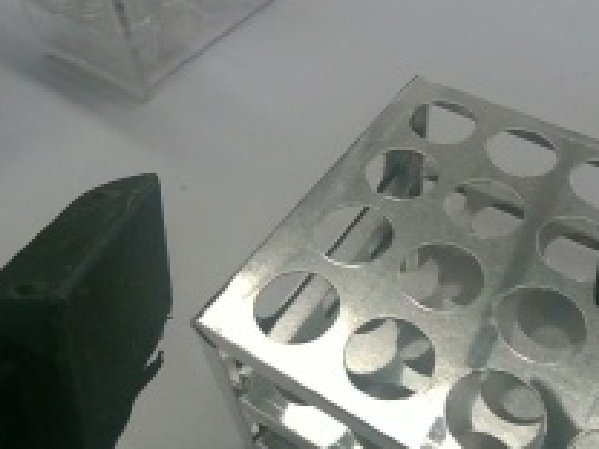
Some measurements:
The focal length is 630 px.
The metal rack at <450, 349> vs point <485, 67>: is the first one nearer the camera?
yes
Report the depth value at point <84, 369>. Report lengths in cm.
7.4 cm
Tell me how far into the scene point <522, 444> sits, measured from the camera. Report lengths in cm.
11.5 cm
Estimate how far the metal rack at <450, 349> lies from point <516, 421> in the physical scene. Report lengths in cm.
1.8 cm
What's the range from the camera to point <447, 447>, in cm?
11.4 cm
Find the depth of point <416, 116>. Report lengths in cm.
17.7 cm
What's the depth of point <516, 421> in this frame, in cm?
11.7 cm
In this image, is point <482, 223> over 9 cm away from the camera?
yes
